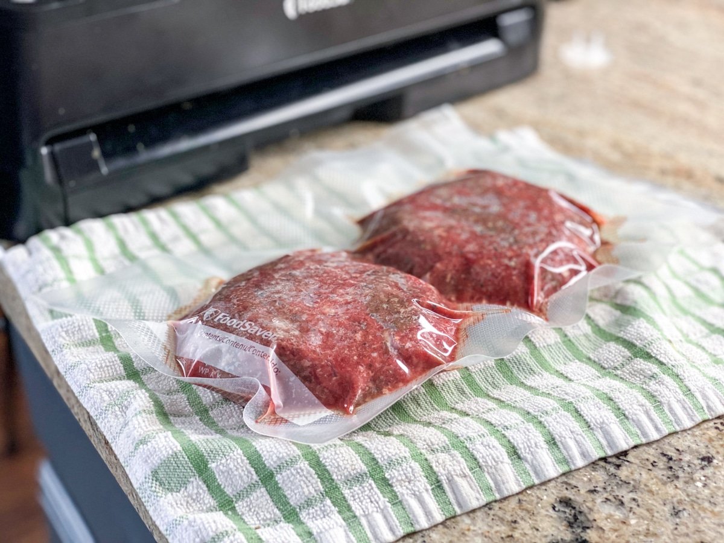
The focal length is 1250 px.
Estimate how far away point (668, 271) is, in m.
0.704
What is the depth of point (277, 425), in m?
0.570
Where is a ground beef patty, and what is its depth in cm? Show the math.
Position in the image: (337, 324)
Opposite edges: (185, 315), (455, 341)
Size in the image = √((455 - 185)² + (341 - 315)²) = 271 px
Real size ≈ 13.0 cm
Distance = focal length × real size / size in the image = 1250 × 13.0 / 271 = 60.0 cm
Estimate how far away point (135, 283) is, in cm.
67.1
